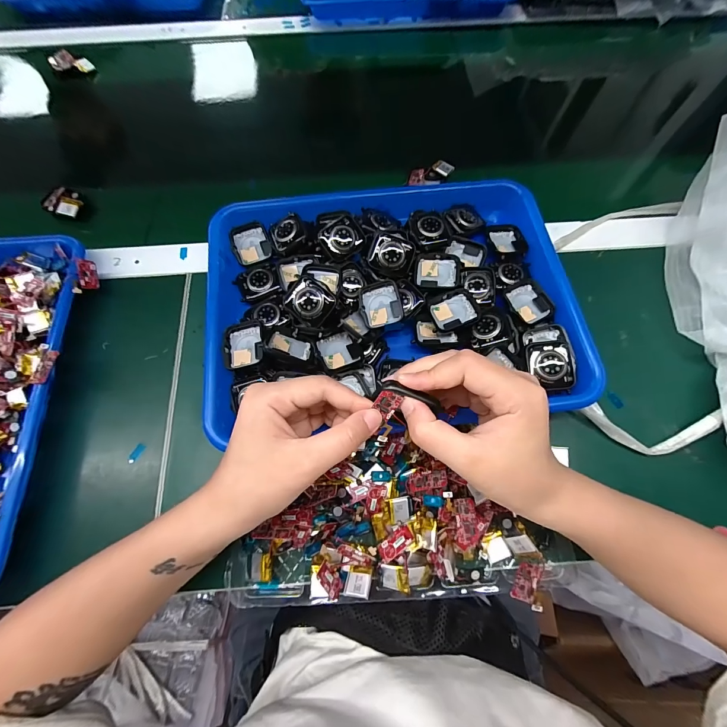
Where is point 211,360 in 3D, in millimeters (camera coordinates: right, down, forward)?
(-126, -3, 276)

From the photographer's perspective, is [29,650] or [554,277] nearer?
[29,650]

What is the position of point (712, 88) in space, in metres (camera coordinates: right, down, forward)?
(0.652, -0.513, 0.618)

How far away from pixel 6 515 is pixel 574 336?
478mm

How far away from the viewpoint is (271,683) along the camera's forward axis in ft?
1.092

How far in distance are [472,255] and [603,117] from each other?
1.618m

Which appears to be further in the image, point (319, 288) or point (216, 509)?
point (319, 288)

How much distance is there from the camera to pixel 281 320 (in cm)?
30.6

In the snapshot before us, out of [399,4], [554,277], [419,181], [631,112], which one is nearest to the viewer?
[554,277]

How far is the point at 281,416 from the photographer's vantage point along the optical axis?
0.636 ft

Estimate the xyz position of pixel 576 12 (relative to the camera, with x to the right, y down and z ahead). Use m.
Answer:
(0.323, -0.533, 0.502)

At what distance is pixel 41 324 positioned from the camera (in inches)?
12.13

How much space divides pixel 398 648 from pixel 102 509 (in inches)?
11.63

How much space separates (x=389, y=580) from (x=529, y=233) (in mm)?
341

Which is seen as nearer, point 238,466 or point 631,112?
point 238,466

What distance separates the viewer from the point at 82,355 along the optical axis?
314 millimetres

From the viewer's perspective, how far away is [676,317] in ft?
1.085

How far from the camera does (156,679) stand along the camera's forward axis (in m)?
0.652

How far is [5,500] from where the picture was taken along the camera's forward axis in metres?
0.256

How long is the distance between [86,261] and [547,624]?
86.5 cm

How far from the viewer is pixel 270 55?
0.685m

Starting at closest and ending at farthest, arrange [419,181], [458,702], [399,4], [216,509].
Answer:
1. [216,509]
2. [458,702]
3. [419,181]
4. [399,4]

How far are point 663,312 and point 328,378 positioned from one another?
355 millimetres
